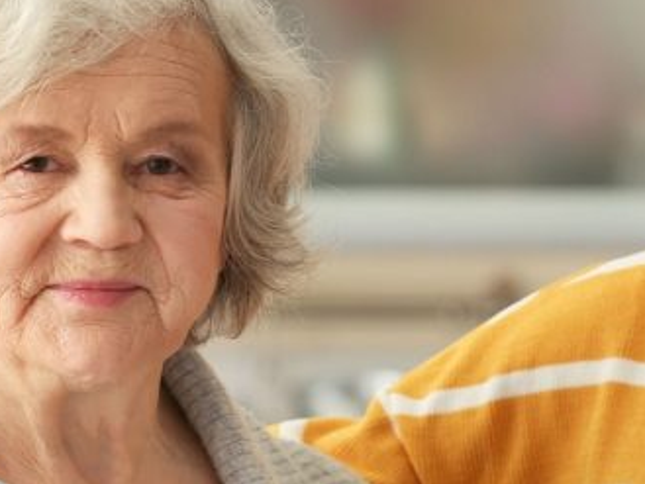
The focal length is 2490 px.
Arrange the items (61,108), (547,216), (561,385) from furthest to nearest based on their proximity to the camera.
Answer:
(547,216)
(561,385)
(61,108)

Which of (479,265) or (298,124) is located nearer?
(298,124)

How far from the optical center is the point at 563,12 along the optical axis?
9.60 feet

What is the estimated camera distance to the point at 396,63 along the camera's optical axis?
9.71 feet

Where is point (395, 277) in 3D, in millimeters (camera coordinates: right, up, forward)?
(93, -45, 3187)

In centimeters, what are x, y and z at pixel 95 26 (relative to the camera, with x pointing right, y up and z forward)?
(-12, 12, 135)

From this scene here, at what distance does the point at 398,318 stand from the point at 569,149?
1.17 feet

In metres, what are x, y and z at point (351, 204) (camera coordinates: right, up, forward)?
(0.03, 0.04, 2.95)

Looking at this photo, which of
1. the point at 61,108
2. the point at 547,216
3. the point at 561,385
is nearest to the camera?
the point at 61,108

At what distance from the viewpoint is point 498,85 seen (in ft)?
9.68

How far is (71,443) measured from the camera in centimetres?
145

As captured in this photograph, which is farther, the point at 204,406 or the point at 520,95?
the point at 520,95

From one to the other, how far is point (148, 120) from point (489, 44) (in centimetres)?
163

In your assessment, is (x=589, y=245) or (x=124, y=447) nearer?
(x=124, y=447)

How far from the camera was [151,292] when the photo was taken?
54.5 inches

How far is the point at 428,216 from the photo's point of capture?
117 inches

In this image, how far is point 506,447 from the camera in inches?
66.4

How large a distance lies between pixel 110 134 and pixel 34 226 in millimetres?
64

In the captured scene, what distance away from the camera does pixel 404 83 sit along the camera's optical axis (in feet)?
9.71

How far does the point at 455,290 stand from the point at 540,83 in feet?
1.15

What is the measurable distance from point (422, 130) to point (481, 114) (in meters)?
0.07

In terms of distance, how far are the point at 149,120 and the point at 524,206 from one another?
1633mm

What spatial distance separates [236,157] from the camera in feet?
4.75
